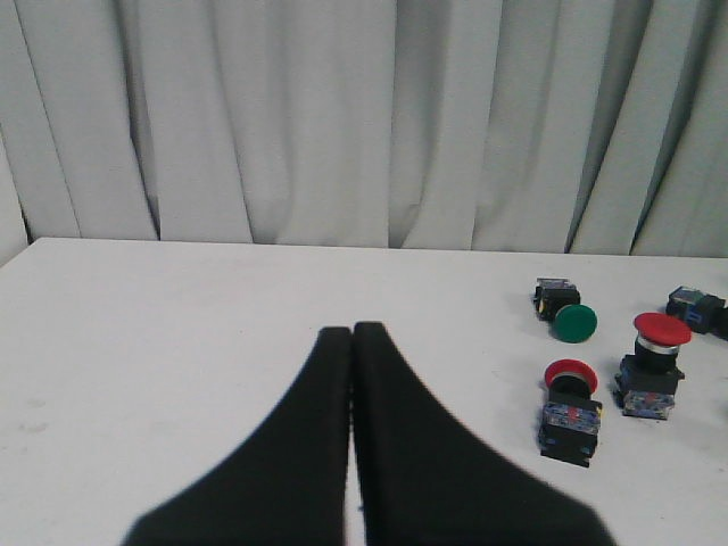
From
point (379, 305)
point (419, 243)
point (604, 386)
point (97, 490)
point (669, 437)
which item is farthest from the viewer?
point (419, 243)

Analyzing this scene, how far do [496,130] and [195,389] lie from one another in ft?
1.373

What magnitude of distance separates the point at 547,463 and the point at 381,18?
0.426 metres

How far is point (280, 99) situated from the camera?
609 millimetres

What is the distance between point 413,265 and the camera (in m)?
0.664

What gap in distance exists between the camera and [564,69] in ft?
1.917

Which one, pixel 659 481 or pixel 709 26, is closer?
pixel 659 481

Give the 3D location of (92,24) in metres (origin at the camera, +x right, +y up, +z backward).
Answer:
(-0.277, 0.227, -0.572)

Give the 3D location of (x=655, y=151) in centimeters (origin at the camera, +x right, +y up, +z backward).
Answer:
(32.5, 10.7, -62.8)

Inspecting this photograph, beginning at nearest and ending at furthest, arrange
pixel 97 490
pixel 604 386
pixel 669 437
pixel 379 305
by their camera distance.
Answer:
pixel 97 490 < pixel 669 437 < pixel 604 386 < pixel 379 305

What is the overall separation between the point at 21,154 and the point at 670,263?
0.784 m

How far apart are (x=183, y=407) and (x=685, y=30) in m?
0.588

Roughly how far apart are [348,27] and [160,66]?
0.205 m

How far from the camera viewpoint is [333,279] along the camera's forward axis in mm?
626

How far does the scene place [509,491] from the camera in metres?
0.063

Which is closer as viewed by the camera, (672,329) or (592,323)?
(672,329)

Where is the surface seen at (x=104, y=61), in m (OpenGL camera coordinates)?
(-0.275, 0.196, -0.593)

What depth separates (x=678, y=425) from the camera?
0.430 metres

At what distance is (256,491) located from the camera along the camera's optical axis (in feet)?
0.209

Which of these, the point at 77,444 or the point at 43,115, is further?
the point at 43,115

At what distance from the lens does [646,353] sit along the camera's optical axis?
42.7 centimetres

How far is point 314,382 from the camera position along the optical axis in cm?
9.8

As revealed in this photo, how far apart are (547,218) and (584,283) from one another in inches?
3.50
